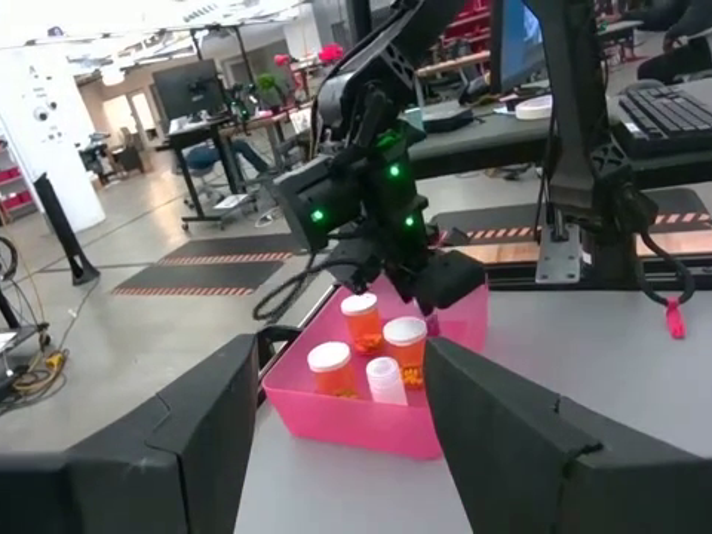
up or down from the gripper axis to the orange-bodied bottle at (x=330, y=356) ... Down.
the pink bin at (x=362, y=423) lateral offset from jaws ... Right by 47 millimetres.
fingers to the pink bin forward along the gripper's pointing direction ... 269 millimetres.
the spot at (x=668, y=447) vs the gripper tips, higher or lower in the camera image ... Lower.
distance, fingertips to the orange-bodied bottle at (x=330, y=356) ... 398 millimetres.
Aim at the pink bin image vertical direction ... Down.
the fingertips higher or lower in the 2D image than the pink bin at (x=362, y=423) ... Higher.
